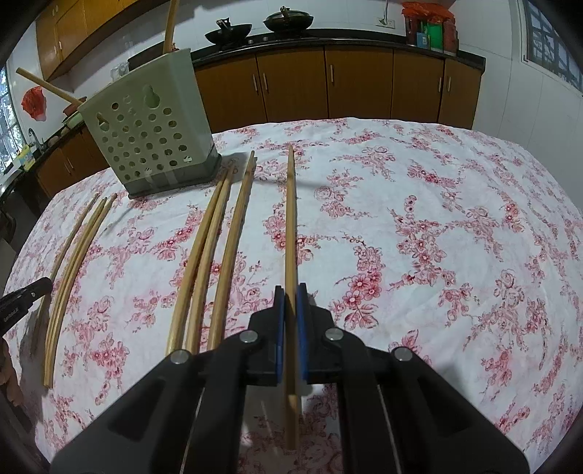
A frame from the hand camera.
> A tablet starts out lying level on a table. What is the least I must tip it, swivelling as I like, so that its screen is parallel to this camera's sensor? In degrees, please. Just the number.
41
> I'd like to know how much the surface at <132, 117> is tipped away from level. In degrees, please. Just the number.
84
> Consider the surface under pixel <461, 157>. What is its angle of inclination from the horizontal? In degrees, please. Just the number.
0
